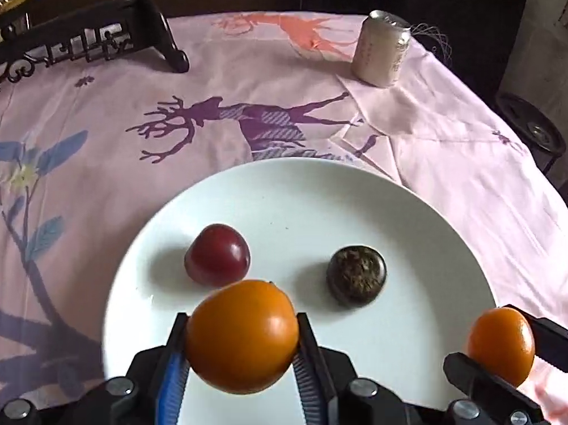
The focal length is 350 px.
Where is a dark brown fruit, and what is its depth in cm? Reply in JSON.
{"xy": [357, 273], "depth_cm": 21.0}
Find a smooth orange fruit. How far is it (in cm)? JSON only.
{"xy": [244, 329], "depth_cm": 9.6}
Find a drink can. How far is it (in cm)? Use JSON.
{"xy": [382, 43], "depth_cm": 34.8}
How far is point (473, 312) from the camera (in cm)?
20.2
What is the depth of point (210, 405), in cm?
18.3
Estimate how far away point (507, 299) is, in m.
0.227
